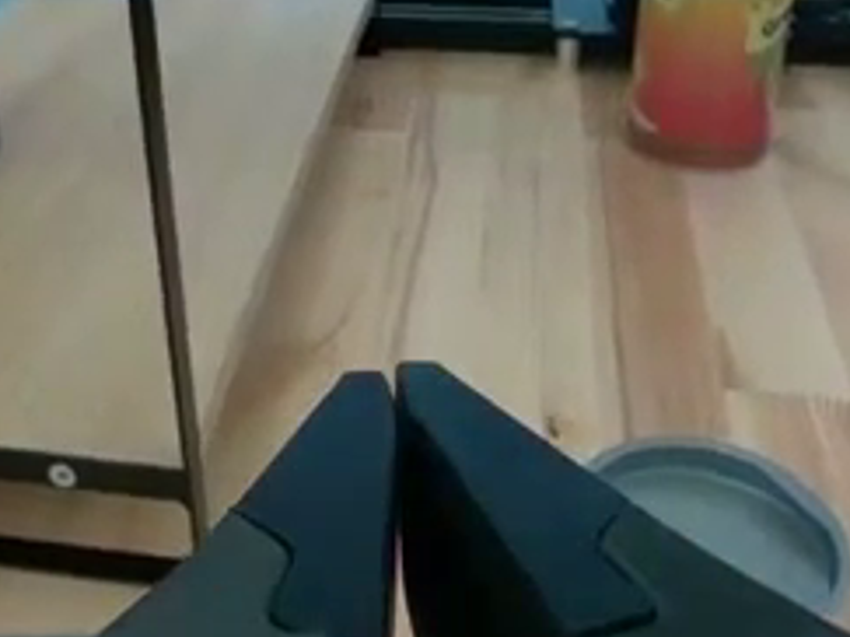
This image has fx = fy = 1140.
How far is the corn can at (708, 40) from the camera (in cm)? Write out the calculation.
Physical size: about 6.1 cm
Edge pixels: (638, 33), (781, 49)
Apparent size = sqrt((781 - 638)^2 + (49 - 33)^2) = 144 px
Distance = focal length * physical size / apparent size = 1140 * 6.1 / 144 = 48.3 cm
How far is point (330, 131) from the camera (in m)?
0.577
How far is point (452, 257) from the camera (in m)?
0.472
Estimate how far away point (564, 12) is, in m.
0.643
